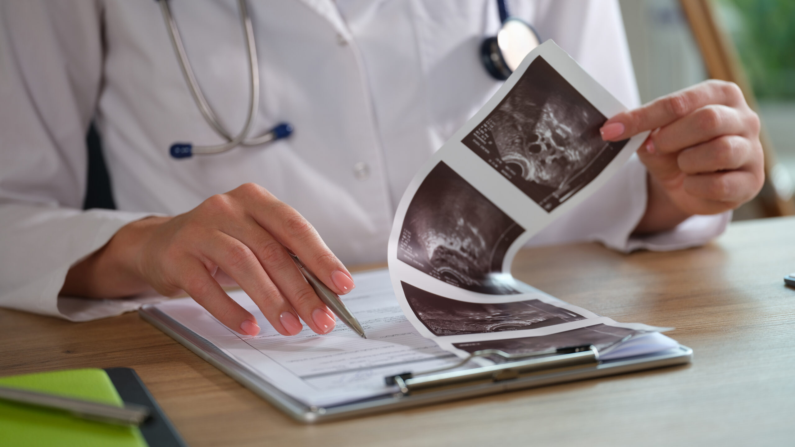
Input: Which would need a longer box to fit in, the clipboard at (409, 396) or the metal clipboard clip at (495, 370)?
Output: the clipboard
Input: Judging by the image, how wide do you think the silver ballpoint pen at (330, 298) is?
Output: 0.9 cm
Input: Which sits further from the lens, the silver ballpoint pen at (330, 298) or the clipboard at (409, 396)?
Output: the silver ballpoint pen
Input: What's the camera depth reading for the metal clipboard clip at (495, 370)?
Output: 46.0 cm
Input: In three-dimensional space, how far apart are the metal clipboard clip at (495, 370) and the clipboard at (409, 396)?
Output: 5.0 cm
